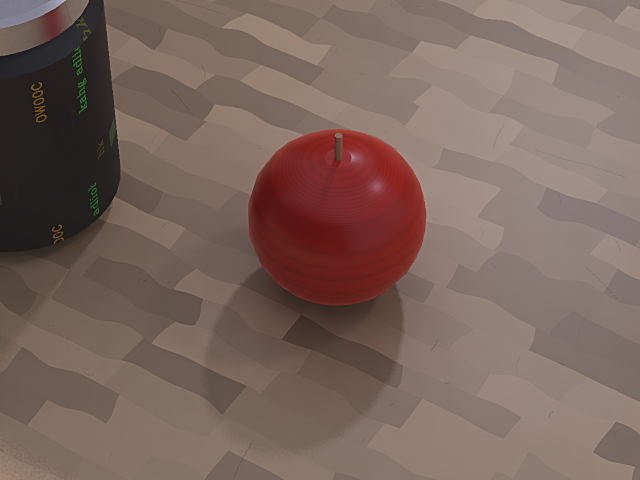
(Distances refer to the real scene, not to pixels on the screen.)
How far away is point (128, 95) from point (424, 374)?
176 mm

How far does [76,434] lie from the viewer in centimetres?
57.8

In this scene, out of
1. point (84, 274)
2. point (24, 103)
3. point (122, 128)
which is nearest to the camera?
point (24, 103)

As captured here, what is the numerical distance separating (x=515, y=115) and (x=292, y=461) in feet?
0.605

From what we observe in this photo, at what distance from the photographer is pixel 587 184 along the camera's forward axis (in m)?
0.659

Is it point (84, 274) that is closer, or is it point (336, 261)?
point (336, 261)

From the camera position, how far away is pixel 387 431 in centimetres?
58.0

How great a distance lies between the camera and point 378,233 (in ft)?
1.905

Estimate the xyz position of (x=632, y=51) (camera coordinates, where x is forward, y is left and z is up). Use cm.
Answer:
(71.1, -12.5, 7.5)

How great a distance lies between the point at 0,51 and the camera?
56.3 centimetres

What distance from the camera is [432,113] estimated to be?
68.5 cm

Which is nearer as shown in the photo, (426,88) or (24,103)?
(24,103)

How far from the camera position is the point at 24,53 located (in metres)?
0.569

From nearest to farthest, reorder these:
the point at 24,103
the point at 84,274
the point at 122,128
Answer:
1. the point at 24,103
2. the point at 84,274
3. the point at 122,128

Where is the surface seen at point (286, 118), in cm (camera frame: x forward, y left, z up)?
(68.2, 1.3, 4.7)

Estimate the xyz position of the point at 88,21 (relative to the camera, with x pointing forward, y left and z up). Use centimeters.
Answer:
(58.4, 7.6, 7.2)

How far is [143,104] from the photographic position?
0.687m

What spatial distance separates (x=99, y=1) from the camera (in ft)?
1.944

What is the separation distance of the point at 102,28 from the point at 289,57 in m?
0.127

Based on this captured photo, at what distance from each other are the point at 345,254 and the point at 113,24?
0.626 ft

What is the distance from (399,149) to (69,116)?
0.138 metres

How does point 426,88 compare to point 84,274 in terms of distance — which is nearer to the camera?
point 84,274

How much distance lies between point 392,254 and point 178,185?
10.6cm
